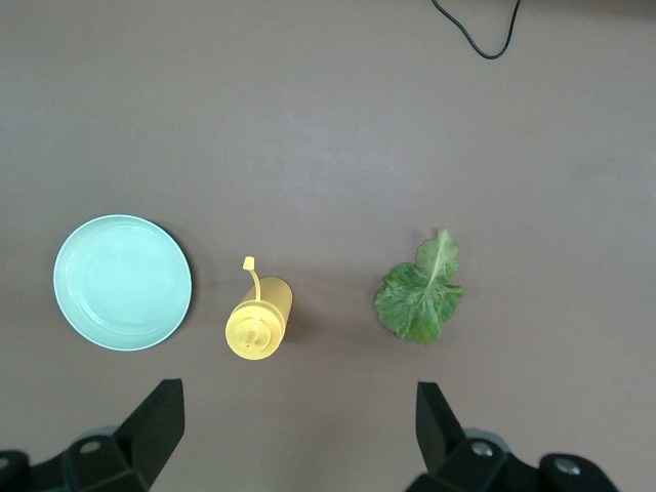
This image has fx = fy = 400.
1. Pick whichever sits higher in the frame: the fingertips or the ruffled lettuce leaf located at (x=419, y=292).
The ruffled lettuce leaf located at (x=419, y=292).
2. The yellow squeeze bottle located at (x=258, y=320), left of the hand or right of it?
Left.
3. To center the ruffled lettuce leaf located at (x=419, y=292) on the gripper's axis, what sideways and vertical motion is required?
Right 14.3 cm and down 5.2 cm.
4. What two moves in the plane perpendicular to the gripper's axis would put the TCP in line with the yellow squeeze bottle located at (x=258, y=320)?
Left 6.2 cm and down 4.6 cm.
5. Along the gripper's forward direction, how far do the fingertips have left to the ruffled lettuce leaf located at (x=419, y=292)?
Approx. 40.3 cm.
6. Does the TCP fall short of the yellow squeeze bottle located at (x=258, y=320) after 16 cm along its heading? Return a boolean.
True
